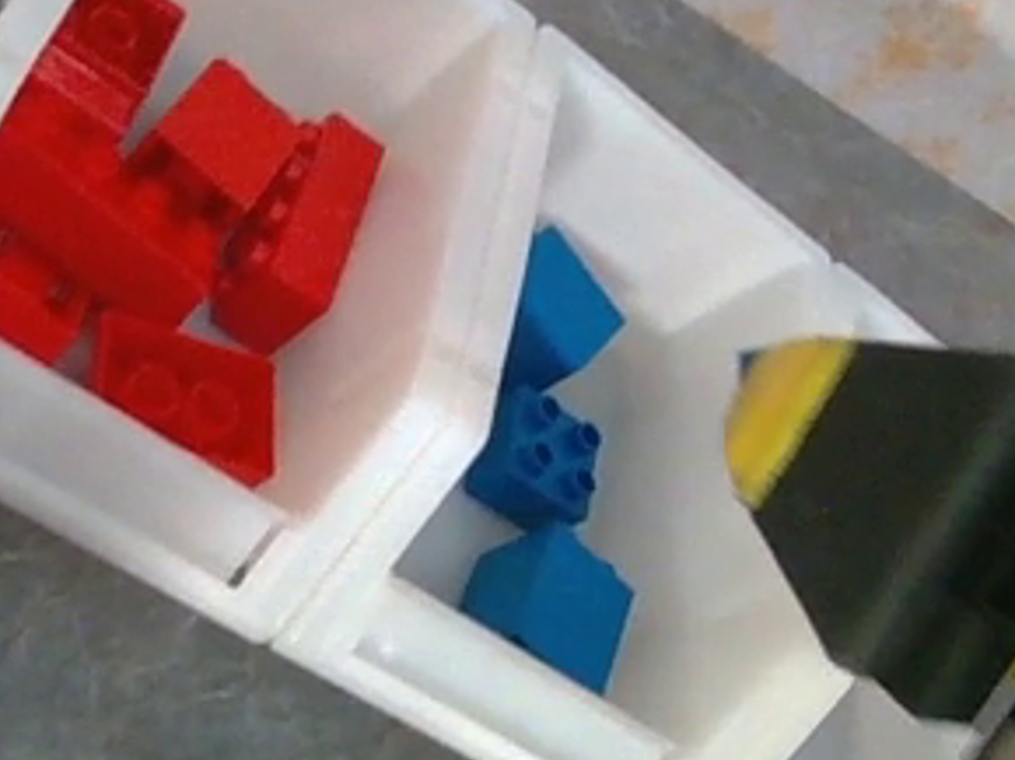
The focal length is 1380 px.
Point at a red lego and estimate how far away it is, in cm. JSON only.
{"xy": [204, 394], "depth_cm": 33.2}
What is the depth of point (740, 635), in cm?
35.1
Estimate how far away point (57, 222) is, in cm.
32.5
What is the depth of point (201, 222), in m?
0.352
